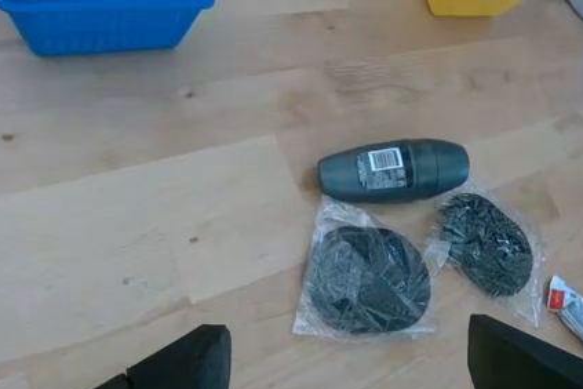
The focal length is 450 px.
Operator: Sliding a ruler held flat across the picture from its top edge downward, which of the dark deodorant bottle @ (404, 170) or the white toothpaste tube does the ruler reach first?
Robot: The dark deodorant bottle.
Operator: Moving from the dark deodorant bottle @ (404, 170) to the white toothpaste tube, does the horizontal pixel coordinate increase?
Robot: Yes.
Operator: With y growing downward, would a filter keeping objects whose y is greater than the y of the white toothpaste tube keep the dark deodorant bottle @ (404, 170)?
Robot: No.
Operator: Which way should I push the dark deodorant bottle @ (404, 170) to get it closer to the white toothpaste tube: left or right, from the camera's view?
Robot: Right.
